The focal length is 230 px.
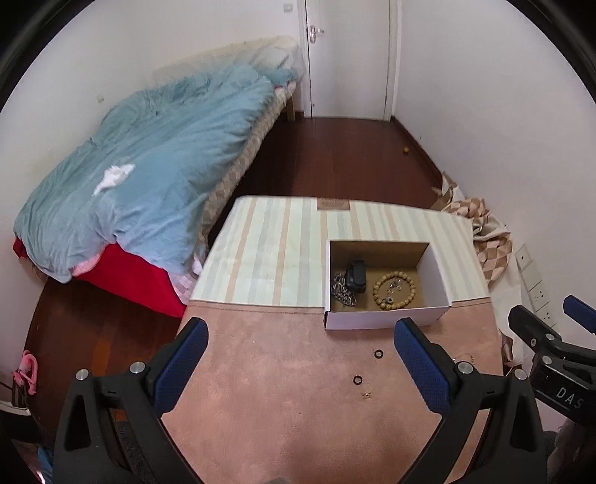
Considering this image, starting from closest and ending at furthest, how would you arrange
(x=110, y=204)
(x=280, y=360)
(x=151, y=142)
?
(x=280, y=360) → (x=110, y=204) → (x=151, y=142)

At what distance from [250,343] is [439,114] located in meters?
1.678

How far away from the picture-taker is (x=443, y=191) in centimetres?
90.1

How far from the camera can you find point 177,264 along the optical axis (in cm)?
42.7

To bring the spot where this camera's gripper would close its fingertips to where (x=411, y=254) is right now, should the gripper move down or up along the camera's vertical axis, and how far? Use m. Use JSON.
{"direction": "up", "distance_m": 0.031}

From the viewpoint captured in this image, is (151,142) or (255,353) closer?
(255,353)

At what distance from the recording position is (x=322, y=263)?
40.9 centimetres

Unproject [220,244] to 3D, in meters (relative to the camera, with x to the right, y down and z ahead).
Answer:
(-0.162, -0.016, 0.450)

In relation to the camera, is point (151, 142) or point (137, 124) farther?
point (137, 124)

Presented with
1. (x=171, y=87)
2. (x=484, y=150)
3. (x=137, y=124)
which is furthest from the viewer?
(x=171, y=87)

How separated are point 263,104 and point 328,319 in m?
0.974

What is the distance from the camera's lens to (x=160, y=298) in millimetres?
549

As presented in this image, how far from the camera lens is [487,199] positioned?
2.635 feet

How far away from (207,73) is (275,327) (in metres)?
2.045

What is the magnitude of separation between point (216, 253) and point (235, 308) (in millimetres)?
132

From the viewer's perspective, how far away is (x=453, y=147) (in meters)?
1.045

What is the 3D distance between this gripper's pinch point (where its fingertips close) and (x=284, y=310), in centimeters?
23.3

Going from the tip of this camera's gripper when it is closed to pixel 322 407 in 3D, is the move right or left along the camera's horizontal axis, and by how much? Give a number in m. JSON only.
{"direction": "right", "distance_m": 0.032}

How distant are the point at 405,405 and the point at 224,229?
472mm

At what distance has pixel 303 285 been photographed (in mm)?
382

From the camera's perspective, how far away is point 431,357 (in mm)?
71

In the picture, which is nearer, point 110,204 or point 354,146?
point 110,204

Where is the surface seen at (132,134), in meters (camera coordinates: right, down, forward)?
(-0.915, -0.645, 0.876)

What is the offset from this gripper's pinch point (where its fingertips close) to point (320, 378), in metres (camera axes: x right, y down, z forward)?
(0.029, 0.141, 0.155)

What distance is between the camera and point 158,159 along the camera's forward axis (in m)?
0.418

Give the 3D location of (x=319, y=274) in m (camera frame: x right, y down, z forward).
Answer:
(0.034, 0.039, 0.395)

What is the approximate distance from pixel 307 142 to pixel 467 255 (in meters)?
1.623
